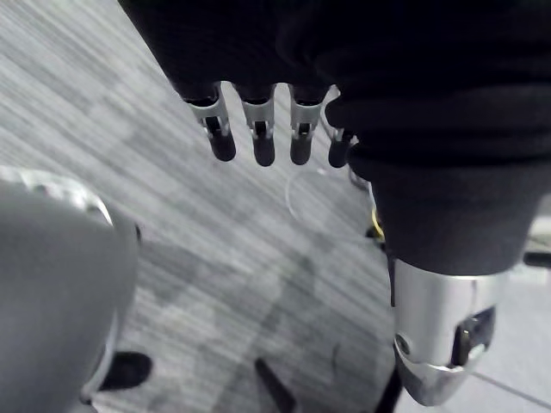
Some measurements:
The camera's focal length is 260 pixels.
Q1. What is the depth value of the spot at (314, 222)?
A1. about 735 millimetres

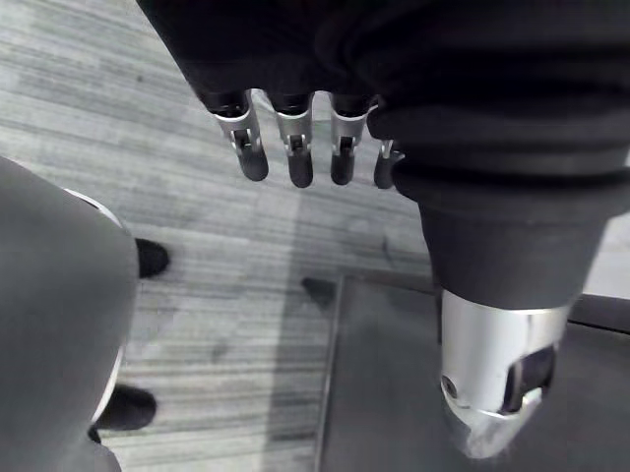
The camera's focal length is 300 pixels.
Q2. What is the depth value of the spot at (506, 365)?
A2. about 70 millimetres

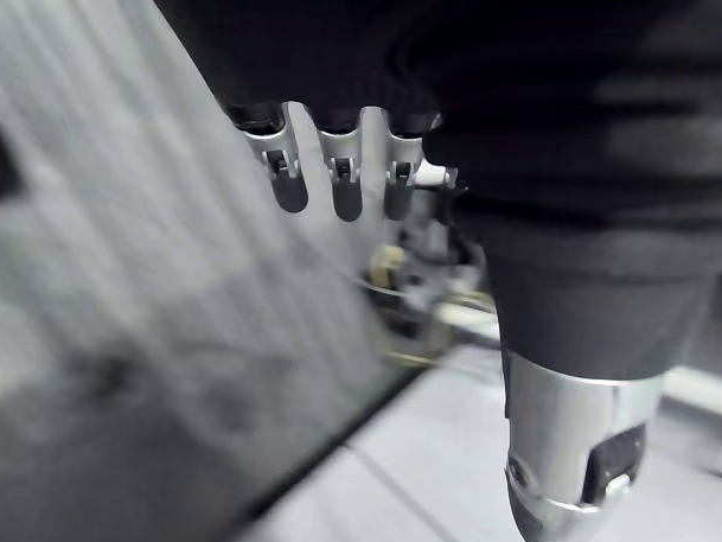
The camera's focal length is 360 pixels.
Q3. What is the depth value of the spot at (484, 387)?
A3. about 806 millimetres

